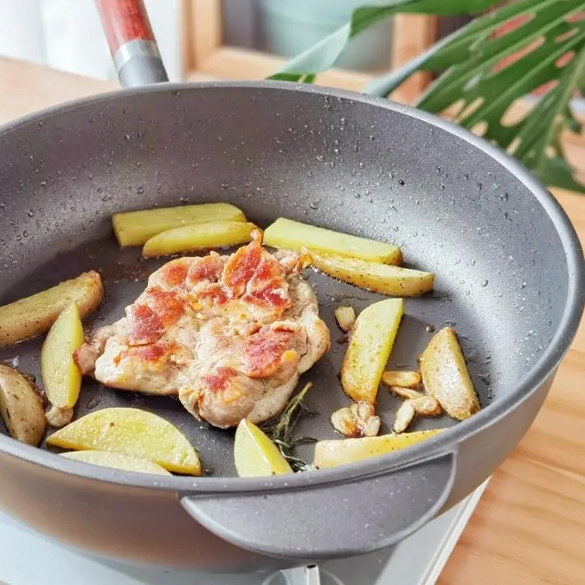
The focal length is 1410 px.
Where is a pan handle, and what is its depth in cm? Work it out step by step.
Pixel: (330, 513)
Edge pixels: (197, 521), (449, 495)
Apparent size = √((449 − 197)² + (521 − 495)²) = 253 px
Actual size ≈ 8.9 cm
Depth = focal length × actual size / apparent size = 1410 × 8.9 / 253 = 49.6 cm
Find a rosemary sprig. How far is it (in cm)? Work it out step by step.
Pixel: (287, 427)
Edge pixels: (293, 470), (306, 382)
Apparent size = √((306 − 293)² + (470 − 382)²) = 89 px
Actual size ≈ 4.0 cm
Depth = focal length × actual size / apparent size = 1410 × 4.0 / 89 = 63.4 cm
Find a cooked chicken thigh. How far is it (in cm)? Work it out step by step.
Pixel: (215, 335)
Edge pixels: (78, 363), (318, 316)
Apparent size = √((318 − 78)² + (363 − 316)²) = 245 px
Actual size ≈ 11.5 cm
Depth = focal length × actual size / apparent size = 1410 × 11.5 / 245 = 66.2 cm
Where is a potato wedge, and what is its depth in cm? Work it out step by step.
Pixel: (130, 437)
Edge pixels: (52, 433), (196, 453)
Apparent size = √((196 − 52)² + (453 − 433)²) = 145 px
Actual size ≈ 6.3 cm
Depth = focal length × actual size / apparent size = 1410 × 6.3 / 145 = 61.3 cm
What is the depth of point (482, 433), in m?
0.518
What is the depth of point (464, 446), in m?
0.515
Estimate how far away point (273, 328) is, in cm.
65.6
